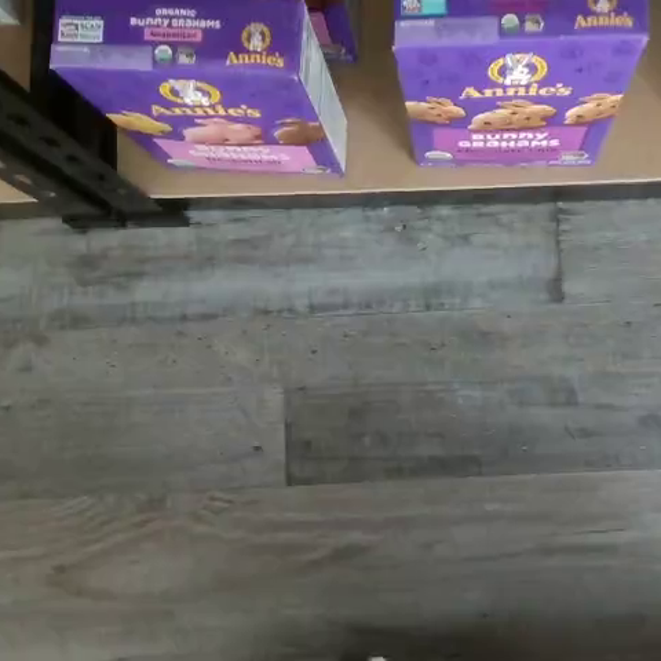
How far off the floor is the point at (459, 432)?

0.0 cm.

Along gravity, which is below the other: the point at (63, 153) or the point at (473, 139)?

The point at (473, 139).

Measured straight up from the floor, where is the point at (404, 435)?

0.0 cm.

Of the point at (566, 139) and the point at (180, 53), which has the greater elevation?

The point at (180, 53).

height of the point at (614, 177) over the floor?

6.8 cm.

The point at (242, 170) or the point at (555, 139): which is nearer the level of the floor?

The point at (242, 170).

